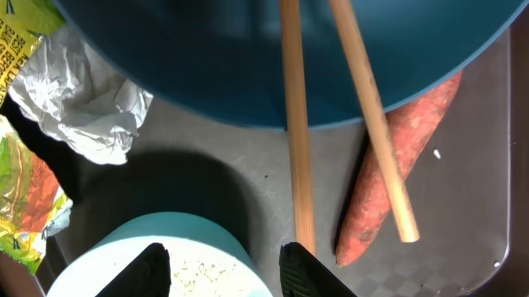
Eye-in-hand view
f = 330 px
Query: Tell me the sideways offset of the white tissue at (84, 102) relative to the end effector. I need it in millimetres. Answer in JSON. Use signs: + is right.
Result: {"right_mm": -61}
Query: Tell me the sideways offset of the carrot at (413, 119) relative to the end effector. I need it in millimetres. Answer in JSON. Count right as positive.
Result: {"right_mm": 91}
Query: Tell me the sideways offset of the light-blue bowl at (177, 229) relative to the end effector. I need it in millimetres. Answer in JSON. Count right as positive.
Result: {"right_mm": -20}
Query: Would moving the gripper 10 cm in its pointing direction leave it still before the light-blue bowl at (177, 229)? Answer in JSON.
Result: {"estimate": false}
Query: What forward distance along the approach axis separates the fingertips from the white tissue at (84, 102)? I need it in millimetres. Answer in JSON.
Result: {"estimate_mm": 67}
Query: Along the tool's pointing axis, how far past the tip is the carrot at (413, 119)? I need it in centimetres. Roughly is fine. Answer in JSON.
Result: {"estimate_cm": 7}
